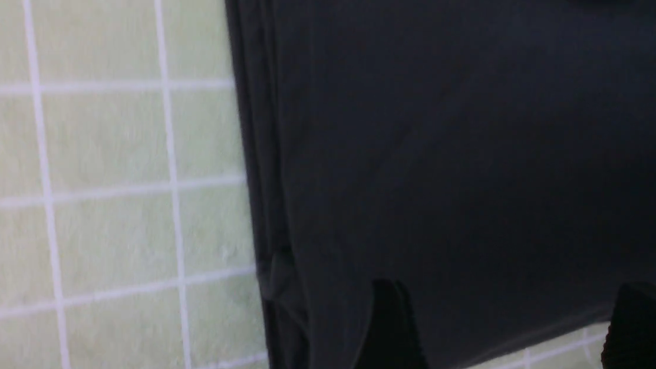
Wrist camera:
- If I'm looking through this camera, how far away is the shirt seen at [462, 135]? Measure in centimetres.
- 27.6 centimetres
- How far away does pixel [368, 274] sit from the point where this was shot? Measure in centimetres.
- 26.1 centimetres
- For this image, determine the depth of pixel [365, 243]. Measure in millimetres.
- 261 millimetres
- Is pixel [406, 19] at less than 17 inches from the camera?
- yes
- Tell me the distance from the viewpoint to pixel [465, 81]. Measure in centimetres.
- 27.3 centimetres
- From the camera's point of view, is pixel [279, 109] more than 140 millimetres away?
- yes
